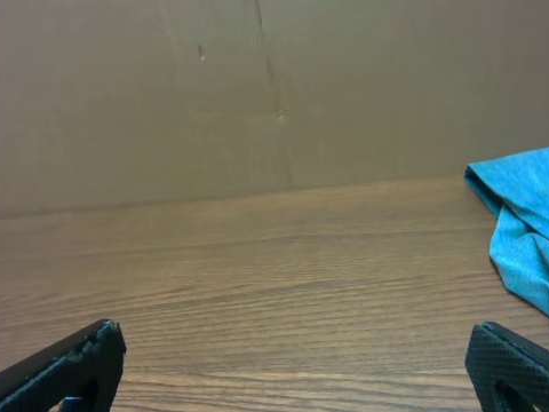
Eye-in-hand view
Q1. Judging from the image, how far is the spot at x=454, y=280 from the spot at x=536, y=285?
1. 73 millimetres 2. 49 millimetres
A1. 1

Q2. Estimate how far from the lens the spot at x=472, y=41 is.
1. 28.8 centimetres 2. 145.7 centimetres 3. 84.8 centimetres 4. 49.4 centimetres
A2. 4

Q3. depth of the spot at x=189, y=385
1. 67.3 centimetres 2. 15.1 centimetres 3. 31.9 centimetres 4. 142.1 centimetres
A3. 3

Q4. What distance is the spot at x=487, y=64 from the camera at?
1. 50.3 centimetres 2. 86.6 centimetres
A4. 1

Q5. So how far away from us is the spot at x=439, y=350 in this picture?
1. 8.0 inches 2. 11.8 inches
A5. 2

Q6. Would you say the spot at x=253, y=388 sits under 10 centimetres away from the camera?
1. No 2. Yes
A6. 1

